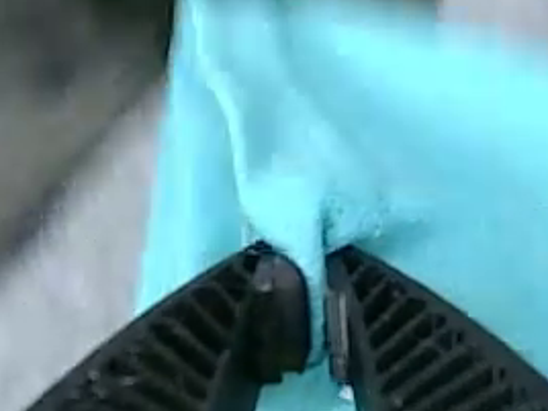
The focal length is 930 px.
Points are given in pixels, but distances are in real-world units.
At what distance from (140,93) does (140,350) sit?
125 millimetres

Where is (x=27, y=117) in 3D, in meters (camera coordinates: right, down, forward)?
(-0.058, -0.021, 0.226)

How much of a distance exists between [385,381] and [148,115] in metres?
0.132

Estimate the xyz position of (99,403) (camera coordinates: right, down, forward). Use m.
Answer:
(-0.018, 0.020, 0.099)

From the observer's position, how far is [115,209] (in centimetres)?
22.1

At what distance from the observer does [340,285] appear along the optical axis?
125mm

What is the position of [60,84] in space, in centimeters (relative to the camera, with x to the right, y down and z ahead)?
(-5.1, -2.9, 22.6)

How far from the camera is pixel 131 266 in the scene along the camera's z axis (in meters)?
0.220

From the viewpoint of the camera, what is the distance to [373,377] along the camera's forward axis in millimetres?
104

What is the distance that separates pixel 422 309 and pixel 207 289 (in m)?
0.027

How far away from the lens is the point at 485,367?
10.2cm

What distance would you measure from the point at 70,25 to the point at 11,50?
0.016m

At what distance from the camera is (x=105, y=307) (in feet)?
0.720

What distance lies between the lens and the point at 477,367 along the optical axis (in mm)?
102

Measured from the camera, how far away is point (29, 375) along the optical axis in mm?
221

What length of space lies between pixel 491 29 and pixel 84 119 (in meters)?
0.099

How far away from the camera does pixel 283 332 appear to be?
0.124 m
